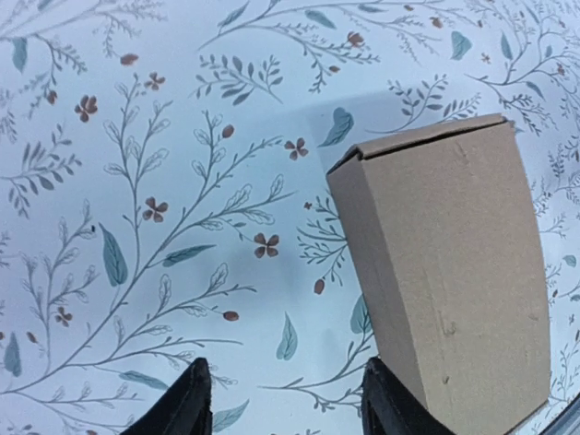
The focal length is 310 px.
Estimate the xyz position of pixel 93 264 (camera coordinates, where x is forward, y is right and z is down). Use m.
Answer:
(0.150, -0.109, 0.027)

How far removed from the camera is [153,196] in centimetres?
15.7

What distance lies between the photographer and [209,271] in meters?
0.16

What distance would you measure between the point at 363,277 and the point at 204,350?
0.308 ft

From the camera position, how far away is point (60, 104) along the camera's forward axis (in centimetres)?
15.1

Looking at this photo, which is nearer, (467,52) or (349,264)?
(349,264)

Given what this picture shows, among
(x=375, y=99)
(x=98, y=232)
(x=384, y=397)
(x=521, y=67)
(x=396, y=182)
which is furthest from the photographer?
(x=521, y=67)

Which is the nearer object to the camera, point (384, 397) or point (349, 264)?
point (384, 397)

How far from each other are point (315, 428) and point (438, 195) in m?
0.15

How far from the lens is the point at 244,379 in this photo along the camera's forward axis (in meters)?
0.16

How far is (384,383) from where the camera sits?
78mm

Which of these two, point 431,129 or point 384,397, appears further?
point 431,129

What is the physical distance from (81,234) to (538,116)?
34.4cm

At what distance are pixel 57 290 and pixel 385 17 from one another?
276 mm

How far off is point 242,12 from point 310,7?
0.04 metres

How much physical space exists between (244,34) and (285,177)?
0.309 ft

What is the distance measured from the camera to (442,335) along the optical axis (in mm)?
121

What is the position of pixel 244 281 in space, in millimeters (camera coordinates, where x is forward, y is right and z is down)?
(161, -24, 33)

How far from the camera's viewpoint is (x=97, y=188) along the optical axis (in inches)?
6.01

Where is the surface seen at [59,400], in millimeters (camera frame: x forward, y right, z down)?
(139, -146, 117)

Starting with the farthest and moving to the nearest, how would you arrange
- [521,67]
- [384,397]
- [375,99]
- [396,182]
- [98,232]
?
[521,67], [375,99], [98,232], [396,182], [384,397]

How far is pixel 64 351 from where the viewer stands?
14.3 centimetres

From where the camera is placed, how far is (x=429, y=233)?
122 mm
